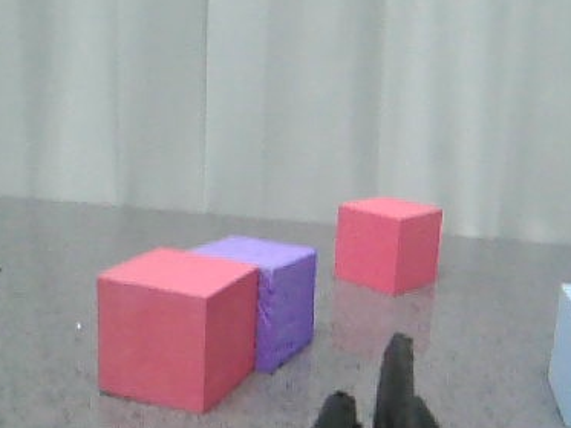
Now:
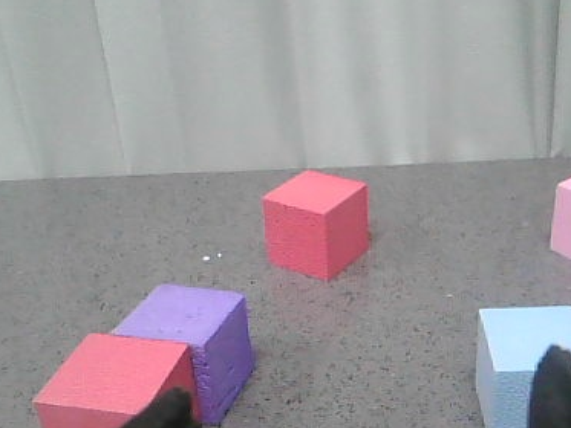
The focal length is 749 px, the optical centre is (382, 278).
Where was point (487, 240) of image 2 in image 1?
[558, 290]
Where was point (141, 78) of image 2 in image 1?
[236, 120]
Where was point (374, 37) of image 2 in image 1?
[459, 108]
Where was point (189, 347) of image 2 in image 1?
[257, 269]
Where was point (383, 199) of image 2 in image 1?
[451, 256]
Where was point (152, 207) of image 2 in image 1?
[223, 232]
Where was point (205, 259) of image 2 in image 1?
hidden
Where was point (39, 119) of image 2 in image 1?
[132, 147]
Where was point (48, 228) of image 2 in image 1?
[121, 233]
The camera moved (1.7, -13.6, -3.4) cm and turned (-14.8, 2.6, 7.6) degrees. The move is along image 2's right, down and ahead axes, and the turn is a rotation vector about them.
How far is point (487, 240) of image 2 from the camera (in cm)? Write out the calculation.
Same point in image 1: (558, 290)
Lens distortion: small
Without the rotation = (558, 290) rotated by (14.8, -2.6, -7.6) degrees = (515, 72)
Disparity in y = 72 - 240 = -168 px
Pixels from centre = 72 - 278 = -206 px
Depth = (focal length · move down - pixels from centre · move ahead) / disparity = (749 · (-13.6) - (-206) · (-3.4)) / (-168) = (-10186.4 - 700.4) / (-168) = -10886.8 / (-168) = 64.8 cm
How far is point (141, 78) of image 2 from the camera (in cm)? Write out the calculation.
Same point in image 1: (236, 120)
Lens distortion: small
Without the rotation = (236, 120) rotated by (14.8, -2.6, -7.6) degrees = (150, -75)
Disparity in y = -75 - 78 = -153 px
Pixels from centre = -75 - 278 = -353 px
Depth = (focal length · move down - pixels from centre · move ahead) / disparity = (749 · (-13.6) - (-353) · (-3.4)) / (-153) = (-10186.4 - 1200.2) / (-153) = -11386.6 / (-153) = 74.4 cm
